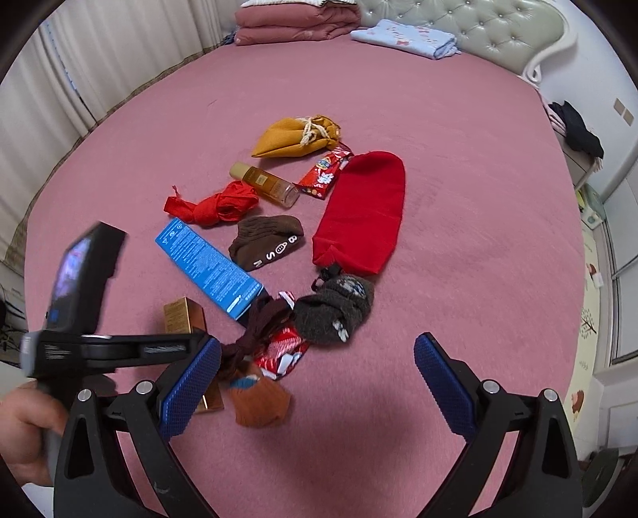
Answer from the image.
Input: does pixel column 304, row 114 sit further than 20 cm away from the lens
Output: Yes.
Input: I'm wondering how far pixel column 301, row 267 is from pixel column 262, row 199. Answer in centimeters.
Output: It comes to 12.9 cm.
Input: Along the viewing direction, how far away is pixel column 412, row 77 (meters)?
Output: Roughly 0.542 m.
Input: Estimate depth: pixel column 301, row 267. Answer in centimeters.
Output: Depth: 29.0 cm.
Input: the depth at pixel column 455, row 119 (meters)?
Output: 0.421 m, roughly.
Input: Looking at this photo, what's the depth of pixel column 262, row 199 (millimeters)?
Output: Estimated at 343 mm.
